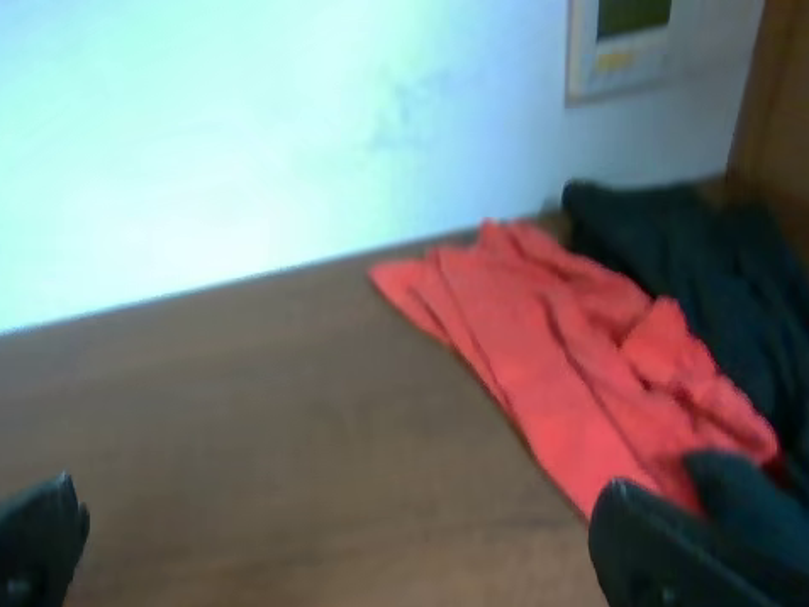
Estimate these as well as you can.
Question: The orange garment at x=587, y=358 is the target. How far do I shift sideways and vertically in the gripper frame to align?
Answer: 199mm right, 151mm down

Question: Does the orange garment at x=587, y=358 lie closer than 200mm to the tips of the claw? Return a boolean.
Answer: False

